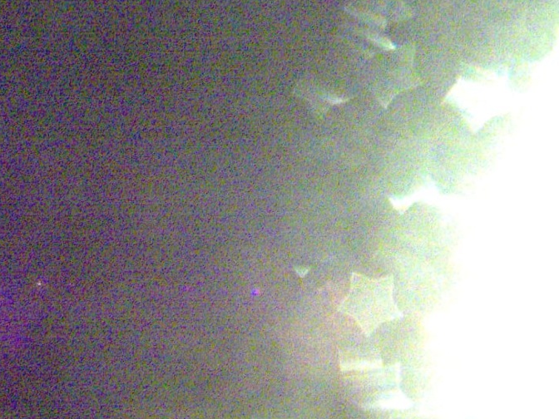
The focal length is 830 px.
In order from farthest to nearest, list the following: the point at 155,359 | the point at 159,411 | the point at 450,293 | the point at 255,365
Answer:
the point at 450,293, the point at 255,365, the point at 155,359, the point at 159,411

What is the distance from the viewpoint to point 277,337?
43.7 feet

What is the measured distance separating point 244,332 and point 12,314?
3.97m

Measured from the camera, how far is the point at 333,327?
14.8 metres

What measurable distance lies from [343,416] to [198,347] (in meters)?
2.77

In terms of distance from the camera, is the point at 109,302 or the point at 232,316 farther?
the point at 232,316

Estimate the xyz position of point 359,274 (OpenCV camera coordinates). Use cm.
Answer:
(174, 142, 1916)

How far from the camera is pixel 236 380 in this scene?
10506mm

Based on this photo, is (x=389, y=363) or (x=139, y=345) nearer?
(x=139, y=345)

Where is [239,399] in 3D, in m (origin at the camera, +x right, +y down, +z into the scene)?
(-0.49, 2.25, 10.19)

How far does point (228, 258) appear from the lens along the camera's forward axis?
16.3 metres

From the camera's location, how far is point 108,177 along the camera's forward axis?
12431 millimetres

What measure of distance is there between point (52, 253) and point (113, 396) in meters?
4.00

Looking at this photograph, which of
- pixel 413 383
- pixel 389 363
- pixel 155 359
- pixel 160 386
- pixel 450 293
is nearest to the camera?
pixel 160 386

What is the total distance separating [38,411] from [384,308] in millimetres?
9775

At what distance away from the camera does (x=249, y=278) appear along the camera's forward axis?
619 inches

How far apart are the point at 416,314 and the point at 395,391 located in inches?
232

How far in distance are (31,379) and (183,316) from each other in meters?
3.54

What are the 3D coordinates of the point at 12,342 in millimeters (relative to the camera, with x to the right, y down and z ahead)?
(-3217, 1559, 9638)

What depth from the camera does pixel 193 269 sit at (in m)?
14.9

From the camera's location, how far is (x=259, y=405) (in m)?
10.1

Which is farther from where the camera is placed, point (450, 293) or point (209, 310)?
point (450, 293)

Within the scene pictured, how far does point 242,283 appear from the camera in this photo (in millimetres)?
13626
